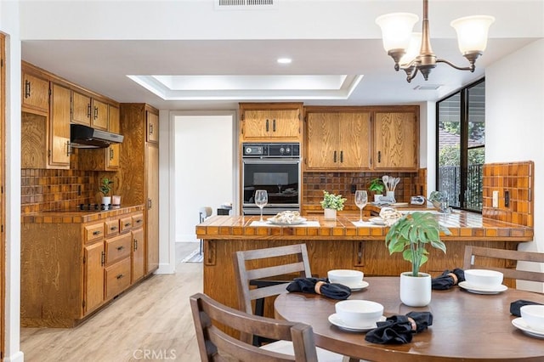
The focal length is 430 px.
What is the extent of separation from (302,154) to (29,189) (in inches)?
116

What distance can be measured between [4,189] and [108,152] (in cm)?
223

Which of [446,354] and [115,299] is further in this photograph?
[115,299]

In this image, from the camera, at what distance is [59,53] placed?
3.05m

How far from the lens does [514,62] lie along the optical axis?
3.02 metres

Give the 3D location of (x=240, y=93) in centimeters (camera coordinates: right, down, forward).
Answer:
(-38, -104, 508)

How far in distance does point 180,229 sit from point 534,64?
6.76 m

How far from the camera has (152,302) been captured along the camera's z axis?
14.5ft

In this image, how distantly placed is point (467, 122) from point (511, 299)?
10.1ft

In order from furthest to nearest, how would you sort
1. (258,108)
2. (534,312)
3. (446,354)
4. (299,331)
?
(258,108), (534,312), (446,354), (299,331)

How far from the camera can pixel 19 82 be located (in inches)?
111

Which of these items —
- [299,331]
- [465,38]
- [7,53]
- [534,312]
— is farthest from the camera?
[7,53]

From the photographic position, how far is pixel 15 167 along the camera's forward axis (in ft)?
9.14

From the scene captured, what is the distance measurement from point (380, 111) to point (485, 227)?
291cm

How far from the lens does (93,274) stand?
12.6ft

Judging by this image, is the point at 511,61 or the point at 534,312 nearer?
the point at 534,312

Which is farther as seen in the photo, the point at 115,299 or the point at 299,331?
the point at 115,299

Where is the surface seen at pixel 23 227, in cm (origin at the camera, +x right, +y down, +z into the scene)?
(-213, 40, 366)

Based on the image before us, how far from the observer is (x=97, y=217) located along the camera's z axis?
12.8 ft

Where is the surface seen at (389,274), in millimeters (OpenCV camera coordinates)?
(821, 649, 2979)

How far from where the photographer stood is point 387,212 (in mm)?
3012

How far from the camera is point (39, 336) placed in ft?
11.3

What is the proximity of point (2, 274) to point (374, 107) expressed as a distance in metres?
4.42
